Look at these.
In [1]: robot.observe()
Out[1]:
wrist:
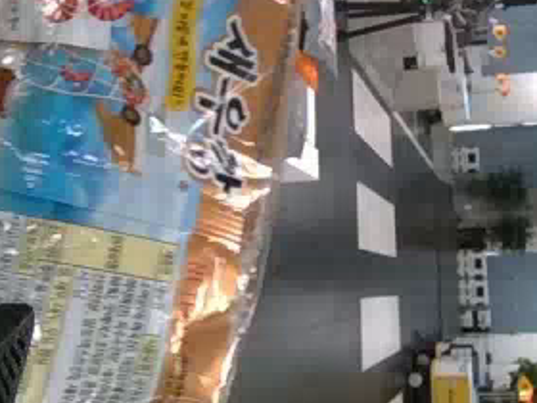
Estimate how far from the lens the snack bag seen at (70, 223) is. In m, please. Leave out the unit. 0.198
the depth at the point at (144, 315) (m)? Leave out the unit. 0.204
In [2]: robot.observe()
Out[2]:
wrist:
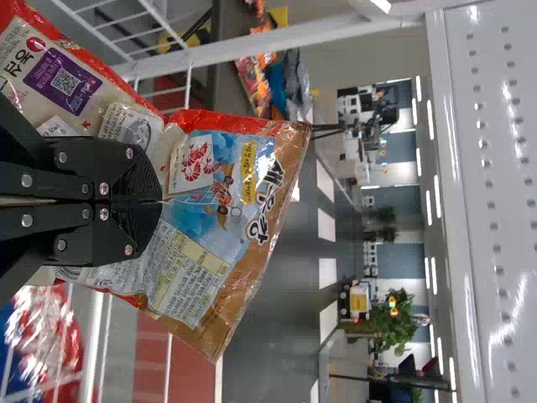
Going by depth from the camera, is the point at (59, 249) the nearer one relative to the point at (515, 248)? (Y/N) Y
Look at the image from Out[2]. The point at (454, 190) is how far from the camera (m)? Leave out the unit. 0.256
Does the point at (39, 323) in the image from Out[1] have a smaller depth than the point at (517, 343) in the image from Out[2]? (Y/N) Y
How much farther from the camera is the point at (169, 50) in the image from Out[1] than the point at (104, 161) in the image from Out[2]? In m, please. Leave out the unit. 0.084
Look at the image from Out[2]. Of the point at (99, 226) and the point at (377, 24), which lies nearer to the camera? point at (99, 226)
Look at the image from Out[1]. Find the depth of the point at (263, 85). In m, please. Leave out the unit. 0.229
